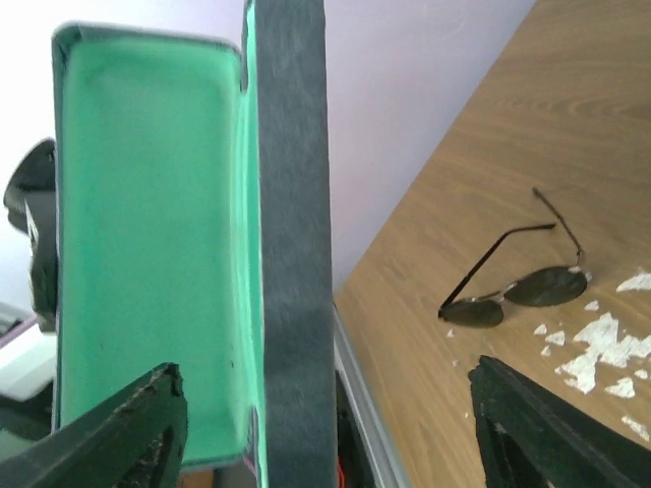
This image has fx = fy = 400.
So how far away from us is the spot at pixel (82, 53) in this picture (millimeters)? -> Roughly 156 mm from the viewpoint.
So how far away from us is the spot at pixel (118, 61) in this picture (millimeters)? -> Roughly 160 mm from the viewpoint.
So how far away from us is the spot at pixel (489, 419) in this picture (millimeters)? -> Roughly 89 mm from the viewpoint.
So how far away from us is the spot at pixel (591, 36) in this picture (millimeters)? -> Roughly 467 mm from the viewpoint.
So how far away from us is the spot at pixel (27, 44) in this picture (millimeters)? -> Roughly 531 mm from the viewpoint.
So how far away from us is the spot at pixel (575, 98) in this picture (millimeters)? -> Roughly 443 mm from the viewpoint.
